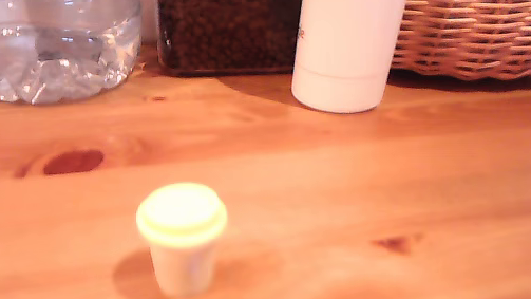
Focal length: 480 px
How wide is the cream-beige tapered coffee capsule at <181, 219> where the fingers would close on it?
32 millimetres
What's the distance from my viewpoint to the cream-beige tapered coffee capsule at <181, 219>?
183 millimetres
